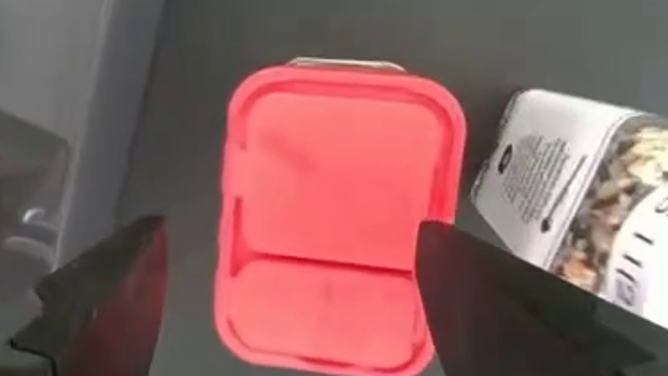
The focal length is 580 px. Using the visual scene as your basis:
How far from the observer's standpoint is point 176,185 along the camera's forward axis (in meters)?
0.20

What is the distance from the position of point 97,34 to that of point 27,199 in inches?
2.69

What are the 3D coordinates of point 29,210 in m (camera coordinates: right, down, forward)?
(-0.114, 0.009, 0.206)

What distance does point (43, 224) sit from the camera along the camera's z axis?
0.21 m

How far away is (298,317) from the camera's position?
126mm

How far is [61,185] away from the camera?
8.00 inches

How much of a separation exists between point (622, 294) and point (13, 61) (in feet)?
0.64

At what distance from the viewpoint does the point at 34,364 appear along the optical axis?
0.06 meters

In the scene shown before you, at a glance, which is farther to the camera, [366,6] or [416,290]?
[366,6]

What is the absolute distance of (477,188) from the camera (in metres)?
0.20

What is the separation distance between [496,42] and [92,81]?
13.6 centimetres

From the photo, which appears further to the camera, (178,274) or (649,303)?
(178,274)

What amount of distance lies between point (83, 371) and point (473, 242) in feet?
0.20

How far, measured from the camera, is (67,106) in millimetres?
196

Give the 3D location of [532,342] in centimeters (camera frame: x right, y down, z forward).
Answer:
(2.3, 1.8, 7.5)

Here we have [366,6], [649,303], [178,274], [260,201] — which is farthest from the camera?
[178,274]

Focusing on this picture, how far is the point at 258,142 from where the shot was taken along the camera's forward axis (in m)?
0.12

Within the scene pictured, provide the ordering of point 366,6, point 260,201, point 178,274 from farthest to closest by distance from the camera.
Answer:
point 178,274 → point 366,6 → point 260,201

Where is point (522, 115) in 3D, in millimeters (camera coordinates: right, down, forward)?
(54, -22, 181)

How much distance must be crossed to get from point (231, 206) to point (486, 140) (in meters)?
0.11

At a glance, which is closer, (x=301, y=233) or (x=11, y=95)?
(x=301, y=233)

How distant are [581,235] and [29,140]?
17.8 cm

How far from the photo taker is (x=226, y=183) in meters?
0.12
